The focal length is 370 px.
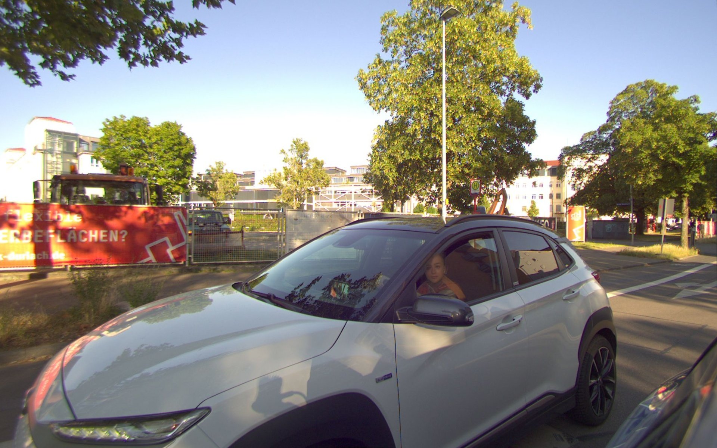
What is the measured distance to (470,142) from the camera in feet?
60.8

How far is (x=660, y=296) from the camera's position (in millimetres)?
7905

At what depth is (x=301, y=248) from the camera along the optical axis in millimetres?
2930

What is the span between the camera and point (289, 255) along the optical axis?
2.88 metres

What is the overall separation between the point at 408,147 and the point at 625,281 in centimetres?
1081

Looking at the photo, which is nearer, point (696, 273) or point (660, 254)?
point (696, 273)

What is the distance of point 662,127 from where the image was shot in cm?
1995

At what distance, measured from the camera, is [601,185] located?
123 feet

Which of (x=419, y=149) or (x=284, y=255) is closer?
(x=284, y=255)

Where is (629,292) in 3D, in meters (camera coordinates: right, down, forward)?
(6.29, 1.60, 8.46)

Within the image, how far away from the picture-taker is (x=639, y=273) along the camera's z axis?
11.9 meters

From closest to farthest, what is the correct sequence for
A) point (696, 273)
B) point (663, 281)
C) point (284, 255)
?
1. point (284, 255)
2. point (663, 281)
3. point (696, 273)

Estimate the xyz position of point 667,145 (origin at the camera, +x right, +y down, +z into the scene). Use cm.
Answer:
(1765, -401, 2086)

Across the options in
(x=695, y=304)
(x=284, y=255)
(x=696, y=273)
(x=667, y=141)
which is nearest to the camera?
(x=284, y=255)

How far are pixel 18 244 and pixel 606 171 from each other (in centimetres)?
4438

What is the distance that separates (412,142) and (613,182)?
31.1m

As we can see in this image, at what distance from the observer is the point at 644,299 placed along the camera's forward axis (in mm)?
7686

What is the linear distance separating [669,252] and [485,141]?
36.5 ft

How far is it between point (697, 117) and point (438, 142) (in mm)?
14604

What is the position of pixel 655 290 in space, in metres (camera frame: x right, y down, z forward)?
(7.08, 1.60, 8.71)

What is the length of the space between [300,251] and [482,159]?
1440 centimetres

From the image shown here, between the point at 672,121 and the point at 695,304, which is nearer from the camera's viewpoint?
the point at 695,304

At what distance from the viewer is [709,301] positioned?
24.8 ft
